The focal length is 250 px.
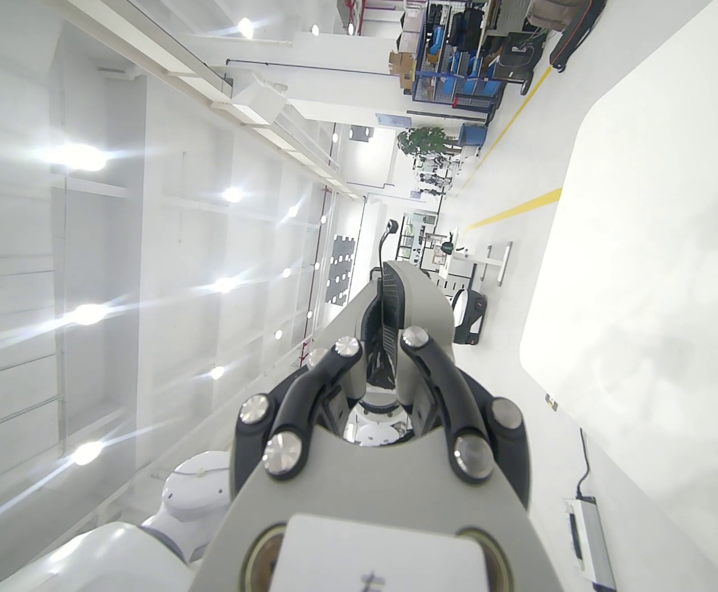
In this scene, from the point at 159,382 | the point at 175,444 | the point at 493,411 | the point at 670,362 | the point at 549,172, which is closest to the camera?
the point at 493,411

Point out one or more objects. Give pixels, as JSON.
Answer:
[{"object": "thin black zip tie", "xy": [382, 248]}]

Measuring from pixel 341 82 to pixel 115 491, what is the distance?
24.769 feet

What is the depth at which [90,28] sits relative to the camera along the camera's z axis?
2.88 m

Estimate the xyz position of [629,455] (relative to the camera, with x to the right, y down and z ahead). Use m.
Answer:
(0.297, 0.213, 0.297)

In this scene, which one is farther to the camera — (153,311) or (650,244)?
(153,311)

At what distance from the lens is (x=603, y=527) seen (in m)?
1.02

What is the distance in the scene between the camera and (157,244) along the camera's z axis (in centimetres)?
396.1

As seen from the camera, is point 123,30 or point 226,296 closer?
point 123,30

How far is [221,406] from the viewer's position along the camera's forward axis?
17.561 ft

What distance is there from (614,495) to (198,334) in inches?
226.60

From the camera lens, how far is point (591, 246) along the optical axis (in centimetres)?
44.1

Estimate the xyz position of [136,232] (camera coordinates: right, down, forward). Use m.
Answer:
(-3.658, -0.671, 3.745)

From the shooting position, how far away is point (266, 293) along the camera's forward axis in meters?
6.30

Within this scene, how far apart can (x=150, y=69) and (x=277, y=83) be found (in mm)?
1873

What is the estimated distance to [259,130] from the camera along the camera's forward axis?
5261 mm

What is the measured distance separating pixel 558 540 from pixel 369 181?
789.6 centimetres

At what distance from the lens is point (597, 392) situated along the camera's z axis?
363 mm
